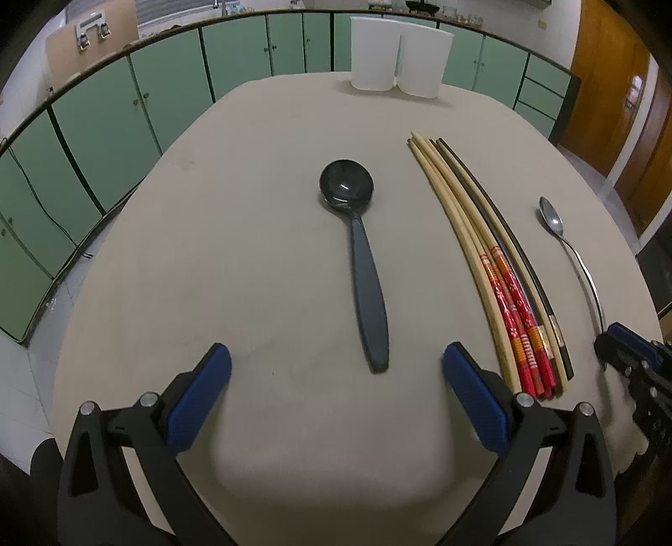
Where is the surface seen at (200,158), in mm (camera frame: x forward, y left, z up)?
(221, 144, 123)

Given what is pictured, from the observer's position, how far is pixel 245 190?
0.19 metres

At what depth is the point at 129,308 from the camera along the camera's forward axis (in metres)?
0.13

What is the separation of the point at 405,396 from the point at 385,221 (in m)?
0.11

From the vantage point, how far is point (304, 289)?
0.14 meters

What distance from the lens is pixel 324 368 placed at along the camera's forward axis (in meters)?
0.12

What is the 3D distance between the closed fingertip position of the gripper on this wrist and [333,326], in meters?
0.01

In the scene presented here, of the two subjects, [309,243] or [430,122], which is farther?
[430,122]

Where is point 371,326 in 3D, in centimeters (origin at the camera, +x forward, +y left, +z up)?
(11.7, -1.5, -2.3)

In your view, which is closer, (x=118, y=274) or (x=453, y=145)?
(x=118, y=274)

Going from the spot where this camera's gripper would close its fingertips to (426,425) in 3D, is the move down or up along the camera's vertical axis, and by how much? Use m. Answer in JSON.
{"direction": "down", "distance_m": 0.034}

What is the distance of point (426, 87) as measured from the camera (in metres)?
0.31

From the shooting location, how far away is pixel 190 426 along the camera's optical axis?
7.2 cm

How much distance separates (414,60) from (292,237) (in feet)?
1.13

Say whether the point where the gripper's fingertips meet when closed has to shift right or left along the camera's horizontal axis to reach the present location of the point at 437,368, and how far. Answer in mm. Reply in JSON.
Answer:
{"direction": "right", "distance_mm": 49}

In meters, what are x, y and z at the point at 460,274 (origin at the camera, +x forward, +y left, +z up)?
(0.145, -0.074, 0.001)

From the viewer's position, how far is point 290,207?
0.17 meters

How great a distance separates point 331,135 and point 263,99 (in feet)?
0.60

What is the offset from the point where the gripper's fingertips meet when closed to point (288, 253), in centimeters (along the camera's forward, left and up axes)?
(2.2, 2.9, 4.8)

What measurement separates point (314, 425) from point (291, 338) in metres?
0.04

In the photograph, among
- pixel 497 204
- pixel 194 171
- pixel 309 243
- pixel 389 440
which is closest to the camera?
pixel 389 440

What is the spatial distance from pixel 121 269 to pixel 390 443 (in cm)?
21.1

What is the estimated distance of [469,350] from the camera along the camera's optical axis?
11.9 cm

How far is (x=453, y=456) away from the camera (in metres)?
0.09

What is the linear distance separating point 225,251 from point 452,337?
0.14 metres

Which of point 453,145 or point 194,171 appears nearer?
point 194,171

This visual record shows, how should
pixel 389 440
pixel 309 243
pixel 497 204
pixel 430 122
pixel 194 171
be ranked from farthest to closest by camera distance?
pixel 430 122 > pixel 194 171 > pixel 497 204 > pixel 309 243 > pixel 389 440
